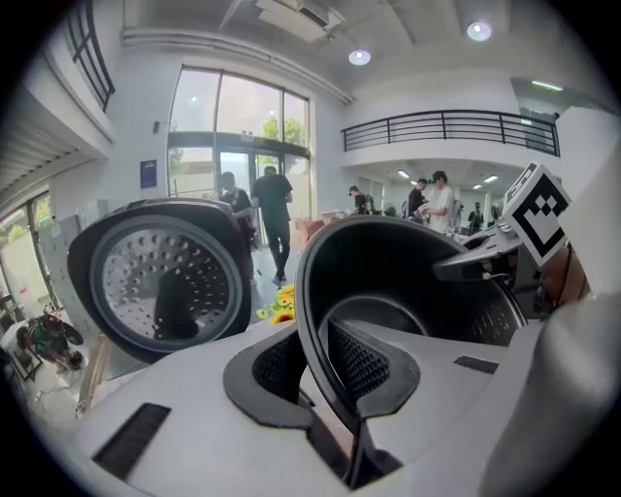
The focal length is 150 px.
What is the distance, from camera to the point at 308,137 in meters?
3.76

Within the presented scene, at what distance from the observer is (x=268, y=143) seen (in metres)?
3.02

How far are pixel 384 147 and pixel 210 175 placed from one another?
4427 millimetres

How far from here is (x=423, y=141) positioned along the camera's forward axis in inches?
108.13

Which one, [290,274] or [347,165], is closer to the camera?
[290,274]

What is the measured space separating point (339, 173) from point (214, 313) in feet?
17.20

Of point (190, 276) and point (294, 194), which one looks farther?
point (294, 194)

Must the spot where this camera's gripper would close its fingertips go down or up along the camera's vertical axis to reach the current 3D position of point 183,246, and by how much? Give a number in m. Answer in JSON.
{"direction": "up", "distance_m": 0.055}

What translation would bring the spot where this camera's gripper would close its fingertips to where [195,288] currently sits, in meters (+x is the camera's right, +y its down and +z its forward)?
(-0.183, 0.006, 0.064)

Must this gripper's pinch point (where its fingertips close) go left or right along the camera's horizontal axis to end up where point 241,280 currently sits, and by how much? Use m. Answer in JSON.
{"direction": "left", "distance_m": 0.119}

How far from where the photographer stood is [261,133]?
9.330 ft

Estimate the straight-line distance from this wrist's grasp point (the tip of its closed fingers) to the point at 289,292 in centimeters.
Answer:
40.7

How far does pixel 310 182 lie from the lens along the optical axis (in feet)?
13.74

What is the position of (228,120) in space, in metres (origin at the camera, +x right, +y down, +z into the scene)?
(-1.845, -2.676, 2.247)

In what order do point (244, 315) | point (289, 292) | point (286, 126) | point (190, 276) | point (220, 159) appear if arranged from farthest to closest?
point (286, 126), point (220, 159), point (289, 292), point (244, 315), point (190, 276)

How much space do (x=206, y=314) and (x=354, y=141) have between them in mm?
5519

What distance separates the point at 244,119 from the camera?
2.46 meters

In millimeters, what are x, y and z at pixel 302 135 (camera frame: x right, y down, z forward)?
(-403, -3265, 3659)

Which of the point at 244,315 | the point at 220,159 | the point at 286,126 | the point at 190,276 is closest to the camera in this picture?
the point at 190,276

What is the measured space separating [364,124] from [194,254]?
214.20 inches

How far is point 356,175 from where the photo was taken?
533.9 centimetres

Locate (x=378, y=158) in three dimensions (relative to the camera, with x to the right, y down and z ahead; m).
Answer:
(1.820, -2.585, 3.704)

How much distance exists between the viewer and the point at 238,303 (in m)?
0.21

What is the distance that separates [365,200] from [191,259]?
11.231ft

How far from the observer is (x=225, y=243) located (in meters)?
0.17

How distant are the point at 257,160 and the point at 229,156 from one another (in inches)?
25.95

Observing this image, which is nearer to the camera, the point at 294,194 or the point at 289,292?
the point at 289,292
